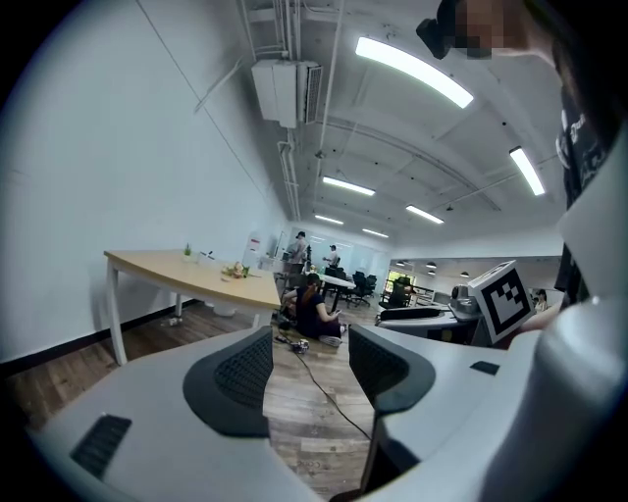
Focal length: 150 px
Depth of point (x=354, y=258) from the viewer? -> The depth is 548.7 centimeters.
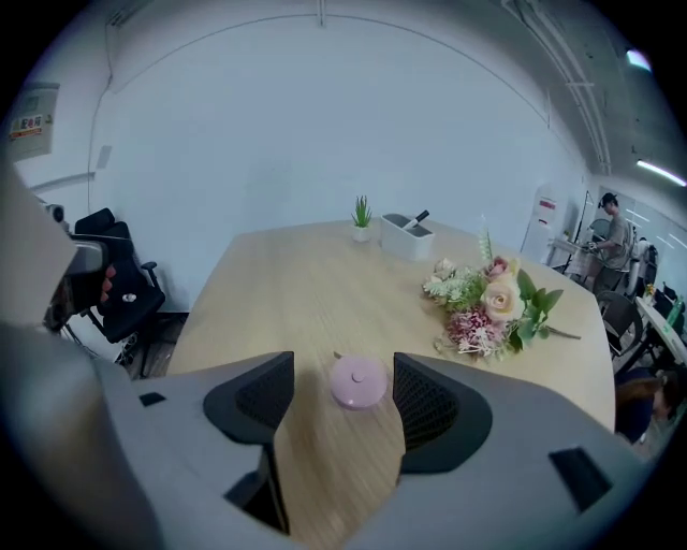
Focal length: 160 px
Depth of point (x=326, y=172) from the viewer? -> The depth is 81.7 centimeters.
